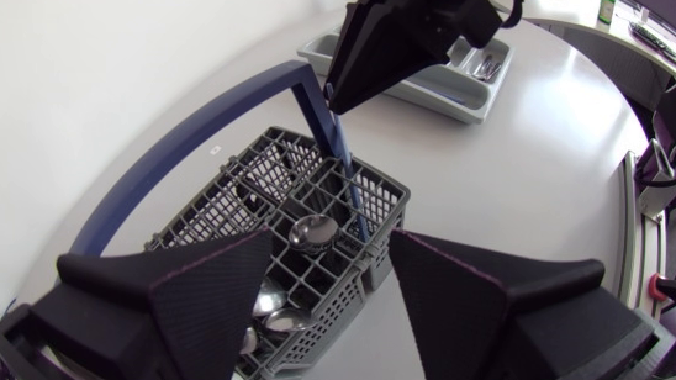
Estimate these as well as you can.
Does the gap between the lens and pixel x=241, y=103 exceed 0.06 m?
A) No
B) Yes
B
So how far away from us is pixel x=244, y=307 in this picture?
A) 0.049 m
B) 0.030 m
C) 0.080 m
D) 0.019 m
C
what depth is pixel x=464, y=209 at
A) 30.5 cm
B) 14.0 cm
A
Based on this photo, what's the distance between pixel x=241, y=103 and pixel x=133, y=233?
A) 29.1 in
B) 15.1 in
B
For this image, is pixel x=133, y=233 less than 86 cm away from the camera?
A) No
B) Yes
B
